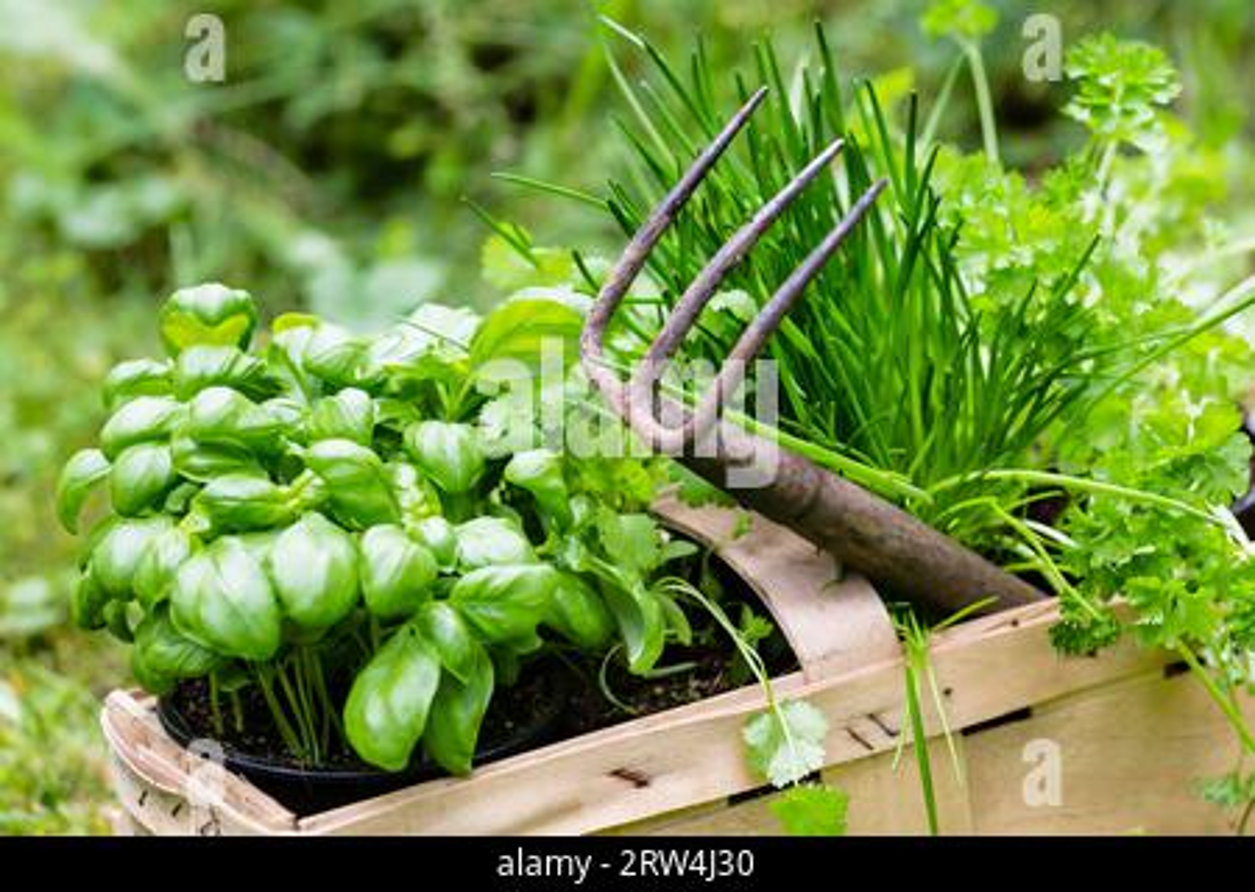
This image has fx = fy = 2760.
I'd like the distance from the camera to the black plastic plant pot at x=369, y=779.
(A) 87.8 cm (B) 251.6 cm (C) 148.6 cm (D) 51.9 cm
A
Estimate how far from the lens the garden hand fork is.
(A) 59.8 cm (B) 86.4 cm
B
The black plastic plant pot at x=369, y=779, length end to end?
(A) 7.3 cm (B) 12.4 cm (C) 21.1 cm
B
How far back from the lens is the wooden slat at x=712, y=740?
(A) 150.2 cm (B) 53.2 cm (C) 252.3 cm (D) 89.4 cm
D
